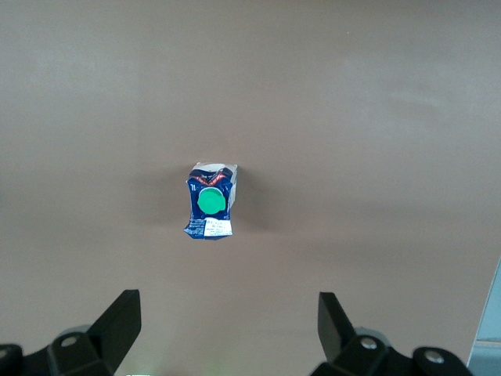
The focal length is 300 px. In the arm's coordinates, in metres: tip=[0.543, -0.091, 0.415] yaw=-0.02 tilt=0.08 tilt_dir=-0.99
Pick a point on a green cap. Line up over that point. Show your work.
Green cap: pixel (211, 203)
Going straight down, the gripper lands at: (234, 182)
Offset right in the image ≈ -0.028 m
Offset up in the image ≈ 0.002 m
Image right, in the arm's axes = (cos(yaw), sin(yaw)) = (cos(-0.02), sin(-0.02)) = (1.000, -0.020)
Image up, in the arm's axes = (-sin(yaw), cos(yaw)) = (0.020, 1.000)
Move = offset right × image right + offset up × image up = -0.028 × (1.000, -0.020) + 0.002 × (0.020, 1.000) = (-0.028, 0.003) m
Target = tip + move = (0.543, -0.091) + (-0.028, 0.003) = (0.515, -0.088) m
Distance to move = √((-0.028)² + 0.003²) = 0.028 m
Already lined up (within 0.02 m)? 0.028 ≥ 0.02, so no
